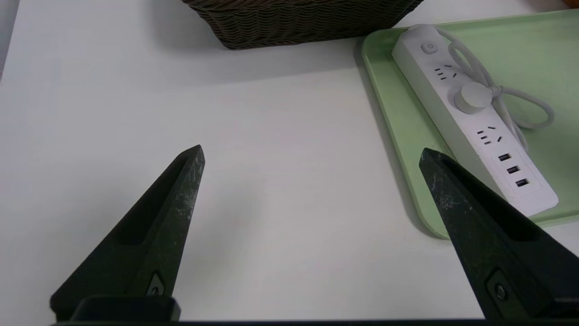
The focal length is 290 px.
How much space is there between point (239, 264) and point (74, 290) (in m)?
0.213

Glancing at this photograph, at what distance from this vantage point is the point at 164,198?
91 millimetres

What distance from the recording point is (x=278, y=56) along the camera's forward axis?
36.4 centimetres

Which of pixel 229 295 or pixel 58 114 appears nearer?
pixel 229 295

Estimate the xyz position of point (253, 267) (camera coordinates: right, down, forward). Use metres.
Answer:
(-0.032, 0.094, 0.265)

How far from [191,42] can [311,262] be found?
301 millimetres

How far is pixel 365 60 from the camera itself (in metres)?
0.354

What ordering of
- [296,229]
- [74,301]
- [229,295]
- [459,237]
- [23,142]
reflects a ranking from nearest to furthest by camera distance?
[74,301], [459,237], [229,295], [296,229], [23,142]

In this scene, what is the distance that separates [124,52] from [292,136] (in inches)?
9.33

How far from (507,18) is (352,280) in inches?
15.94

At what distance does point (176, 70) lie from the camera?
1.146 feet

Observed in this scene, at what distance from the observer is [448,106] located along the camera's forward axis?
0.998 ft

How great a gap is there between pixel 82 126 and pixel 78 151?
31mm

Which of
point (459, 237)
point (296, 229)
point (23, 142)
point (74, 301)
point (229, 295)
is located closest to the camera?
point (74, 301)

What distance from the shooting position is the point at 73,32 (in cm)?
36.7

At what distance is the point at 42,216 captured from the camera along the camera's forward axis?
0.276 meters

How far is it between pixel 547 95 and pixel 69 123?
0.560 meters

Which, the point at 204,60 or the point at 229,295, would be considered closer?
the point at 229,295

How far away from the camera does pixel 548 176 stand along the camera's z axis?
0.310 m

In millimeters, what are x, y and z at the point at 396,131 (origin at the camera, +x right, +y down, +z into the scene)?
(119, -37, 324)

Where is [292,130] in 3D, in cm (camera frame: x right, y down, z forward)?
(0.4, -3.8, 32.3)

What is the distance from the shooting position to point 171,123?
12.63 inches

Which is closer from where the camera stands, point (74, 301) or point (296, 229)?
point (74, 301)
